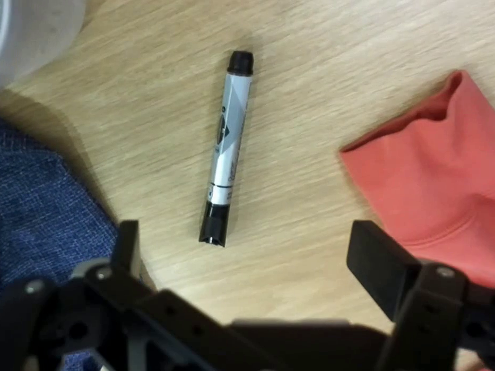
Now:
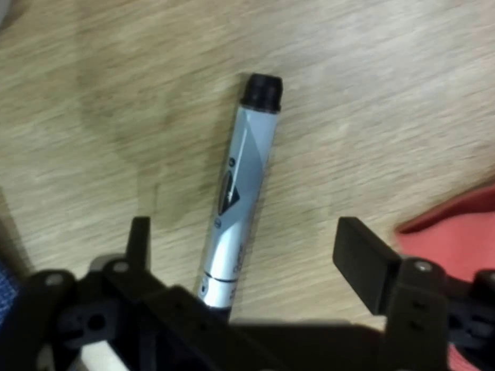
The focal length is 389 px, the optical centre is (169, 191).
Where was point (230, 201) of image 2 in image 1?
[224, 135]
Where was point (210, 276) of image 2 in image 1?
[214, 185]
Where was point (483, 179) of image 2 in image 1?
[399, 112]
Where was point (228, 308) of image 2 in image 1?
[227, 206]
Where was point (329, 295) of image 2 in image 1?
[298, 198]
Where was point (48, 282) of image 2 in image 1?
on the gripper
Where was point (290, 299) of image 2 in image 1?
[271, 202]
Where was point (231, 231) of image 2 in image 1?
[225, 154]
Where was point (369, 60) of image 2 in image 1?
[312, 36]
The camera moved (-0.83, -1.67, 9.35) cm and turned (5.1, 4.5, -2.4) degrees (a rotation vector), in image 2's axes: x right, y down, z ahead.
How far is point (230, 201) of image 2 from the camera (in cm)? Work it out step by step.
Match in image 1: (224, 135)
Lens distortion: small
Without the rotation = (224, 135) rotated by (-5.1, -4.5, 2.4) degrees = (194, 172)
Shift in x = 194 - 230 = -36 px
Pixels from centre = 194 - 169 = 25 px
Depth = (focal length · move right - pixels from centre · move ahead) / shift = (389 · (-0.83) - 25 · 9.35) / (-36) = (-322.87 - 233.75) / (-36) = -556.62 / (-36) = 15.5 cm
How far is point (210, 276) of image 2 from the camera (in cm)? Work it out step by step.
Match in image 1: (214, 185)
Lens distortion: small
Without the rotation = (214, 185) rotated by (-5.1, -4.5, 2.4) degrees = (183, 221)
Shift in y = 221 - 276 = -55 px
Pixels from centre = 221 - 191 = 30 px
Depth = (focal length · move down - pixels from centre · move ahead) / shift = (389 · (-1.67) - 30 · 9.35) / (-55) = (-649.63 - 280.5) / (-55) = -930.13 / (-55) = 16.9 cm
